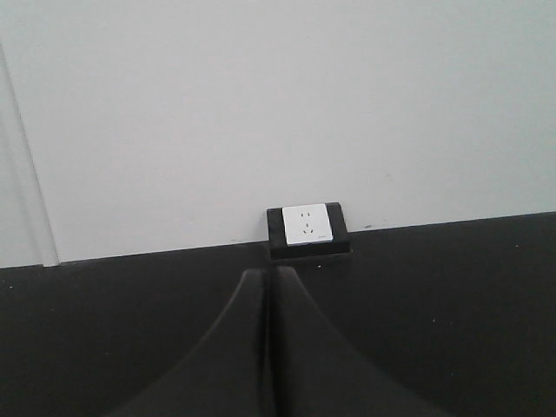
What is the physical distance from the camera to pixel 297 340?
0.079 m

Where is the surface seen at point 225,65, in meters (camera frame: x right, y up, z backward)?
(-0.073, 0.220, -0.753)

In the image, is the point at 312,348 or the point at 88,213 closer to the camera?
the point at 312,348

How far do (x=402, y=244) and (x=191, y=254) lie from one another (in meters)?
0.400

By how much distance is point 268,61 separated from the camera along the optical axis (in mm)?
754

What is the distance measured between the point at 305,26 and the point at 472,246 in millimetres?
484

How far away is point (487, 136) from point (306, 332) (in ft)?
2.799

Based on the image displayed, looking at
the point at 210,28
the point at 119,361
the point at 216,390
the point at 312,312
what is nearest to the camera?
the point at 216,390

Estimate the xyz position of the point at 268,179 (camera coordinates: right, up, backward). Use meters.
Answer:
(0.002, 0.021, -0.825)

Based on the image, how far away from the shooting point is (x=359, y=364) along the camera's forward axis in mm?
72

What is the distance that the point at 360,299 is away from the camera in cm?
63.4

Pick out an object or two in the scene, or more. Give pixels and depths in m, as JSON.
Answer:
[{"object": "socket box", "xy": [306, 229], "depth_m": 0.787}]

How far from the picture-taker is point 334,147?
2.658 feet

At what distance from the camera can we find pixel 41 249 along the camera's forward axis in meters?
0.841

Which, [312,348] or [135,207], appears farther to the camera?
[135,207]

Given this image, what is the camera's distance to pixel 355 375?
0.067 metres

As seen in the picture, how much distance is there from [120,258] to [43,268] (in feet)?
0.481

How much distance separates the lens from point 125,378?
0.520 meters
